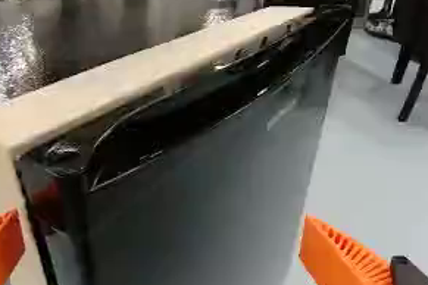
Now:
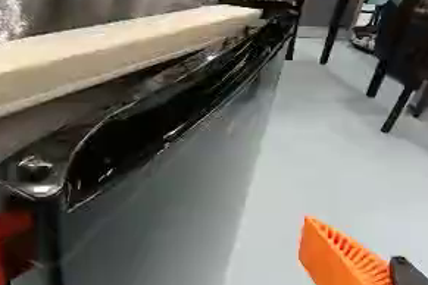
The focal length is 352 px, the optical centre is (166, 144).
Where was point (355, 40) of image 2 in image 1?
[370, 27]
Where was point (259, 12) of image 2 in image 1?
[309, 10]
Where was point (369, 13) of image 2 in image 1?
out of view
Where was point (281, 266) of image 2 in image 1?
hidden
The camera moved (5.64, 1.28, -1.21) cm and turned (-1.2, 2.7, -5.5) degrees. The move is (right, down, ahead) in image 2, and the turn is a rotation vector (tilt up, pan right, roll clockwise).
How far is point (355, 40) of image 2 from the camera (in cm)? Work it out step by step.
Match in image 1: (370, 27)
Lens distortion: small
Without the rotation = (370, 27) rotated by (1.2, -2.7, 5.5) degrees = (360, 41)
Shift in x = 360 − 355 = 5 px, too small to triangulate
Estimated depth ≈ 379.6 cm
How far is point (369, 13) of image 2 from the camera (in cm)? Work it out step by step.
Match in image 1: out of view, so can't triangulate
Estimated depth ≈ 418.5 cm
